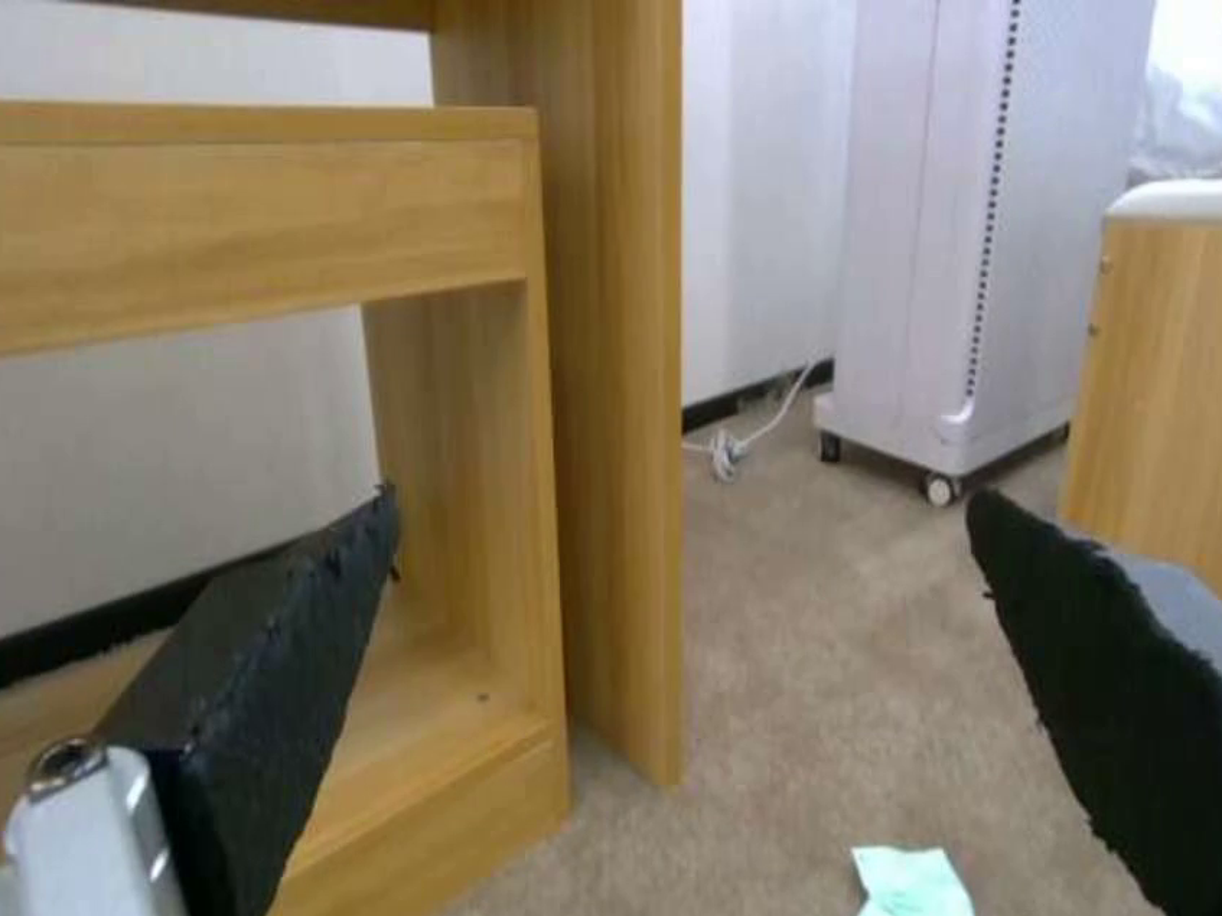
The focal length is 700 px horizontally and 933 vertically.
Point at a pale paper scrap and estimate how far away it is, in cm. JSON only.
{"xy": [918, 906], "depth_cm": 60.0}
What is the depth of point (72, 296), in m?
0.381
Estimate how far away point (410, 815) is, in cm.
59.9
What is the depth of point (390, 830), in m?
0.589
